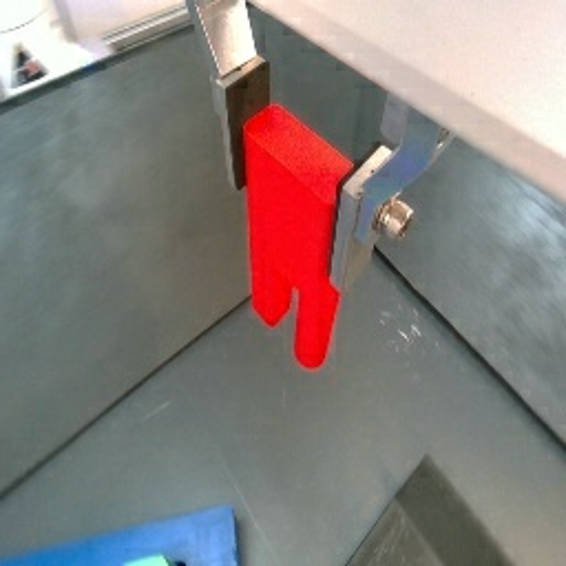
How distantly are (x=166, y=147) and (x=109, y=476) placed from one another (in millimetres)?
234

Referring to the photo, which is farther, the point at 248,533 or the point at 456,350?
the point at 456,350

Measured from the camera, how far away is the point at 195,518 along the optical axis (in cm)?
24.4

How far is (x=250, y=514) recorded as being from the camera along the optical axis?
29.2 cm

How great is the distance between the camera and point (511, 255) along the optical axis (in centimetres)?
34.2

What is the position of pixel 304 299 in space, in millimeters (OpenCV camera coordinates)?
(13, 6, 158)

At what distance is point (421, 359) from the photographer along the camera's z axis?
1.183 ft

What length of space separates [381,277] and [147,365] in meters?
0.270

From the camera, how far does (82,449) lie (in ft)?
1.028

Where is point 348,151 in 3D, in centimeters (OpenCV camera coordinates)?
(9.1, -12.5, 43.7)

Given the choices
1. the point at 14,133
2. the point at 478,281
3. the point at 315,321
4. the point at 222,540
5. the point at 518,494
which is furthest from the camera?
the point at 478,281

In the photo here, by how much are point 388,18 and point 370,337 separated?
0.321 meters

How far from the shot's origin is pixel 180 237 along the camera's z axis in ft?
1.131

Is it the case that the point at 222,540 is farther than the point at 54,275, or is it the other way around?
the point at 54,275

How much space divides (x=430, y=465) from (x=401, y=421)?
0.179 ft

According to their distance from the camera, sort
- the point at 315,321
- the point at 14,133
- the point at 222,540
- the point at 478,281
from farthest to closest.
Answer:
the point at 478,281
the point at 14,133
the point at 222,540
the point at 315,321

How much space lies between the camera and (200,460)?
1.019 feet

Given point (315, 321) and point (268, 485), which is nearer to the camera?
point (315, 321)

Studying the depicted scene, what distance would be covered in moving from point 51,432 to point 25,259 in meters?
0.116

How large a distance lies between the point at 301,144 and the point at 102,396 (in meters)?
0.282

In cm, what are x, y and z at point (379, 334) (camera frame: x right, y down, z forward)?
(11.1, 4.2, 37.4)

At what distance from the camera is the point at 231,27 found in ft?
0.396

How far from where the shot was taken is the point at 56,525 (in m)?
0.285
